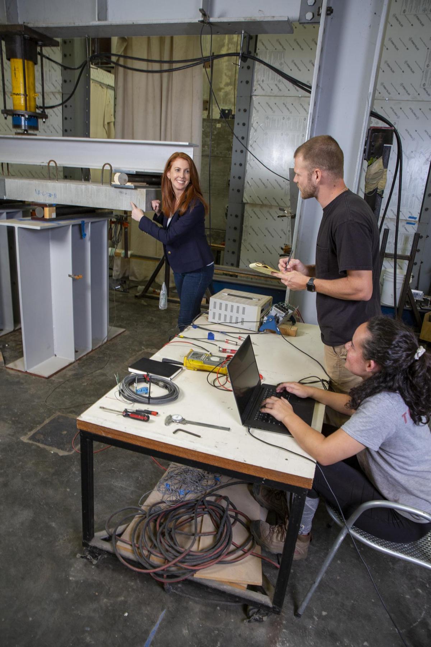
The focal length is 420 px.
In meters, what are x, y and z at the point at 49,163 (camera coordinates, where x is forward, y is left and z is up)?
(2.53, 1.00, 0.97)

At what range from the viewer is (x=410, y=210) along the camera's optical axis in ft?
13.3

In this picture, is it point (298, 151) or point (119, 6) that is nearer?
point (298, 151)

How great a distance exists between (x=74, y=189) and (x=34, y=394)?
49.5 inches

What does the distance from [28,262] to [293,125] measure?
2980 mm

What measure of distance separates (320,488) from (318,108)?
6.32 feet

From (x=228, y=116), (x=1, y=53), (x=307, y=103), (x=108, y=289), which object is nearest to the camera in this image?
(x=1, y=53)

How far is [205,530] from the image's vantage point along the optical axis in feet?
4.99

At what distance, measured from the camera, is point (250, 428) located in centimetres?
128

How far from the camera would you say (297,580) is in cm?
150

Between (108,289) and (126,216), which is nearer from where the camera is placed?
(108,289)

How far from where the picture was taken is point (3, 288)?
10.8 feet

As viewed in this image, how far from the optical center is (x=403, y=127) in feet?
12.8

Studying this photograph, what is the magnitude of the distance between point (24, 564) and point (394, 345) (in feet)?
4.75

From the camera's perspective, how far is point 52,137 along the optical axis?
248 centimetres

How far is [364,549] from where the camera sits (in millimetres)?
1676

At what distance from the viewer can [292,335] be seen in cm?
208

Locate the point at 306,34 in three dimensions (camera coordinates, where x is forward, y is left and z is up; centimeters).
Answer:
(403, -87, 278)

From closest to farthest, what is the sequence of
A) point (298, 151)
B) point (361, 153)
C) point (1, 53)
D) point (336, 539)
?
1. point (336, 539)
2. point (298, 151)
3. point (361, 153)
4. point (1, 53)

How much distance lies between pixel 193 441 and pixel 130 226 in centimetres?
436

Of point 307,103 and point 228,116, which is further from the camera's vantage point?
point 228,116

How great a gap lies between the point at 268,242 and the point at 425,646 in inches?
151

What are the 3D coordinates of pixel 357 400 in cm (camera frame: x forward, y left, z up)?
(120, -41, -22)
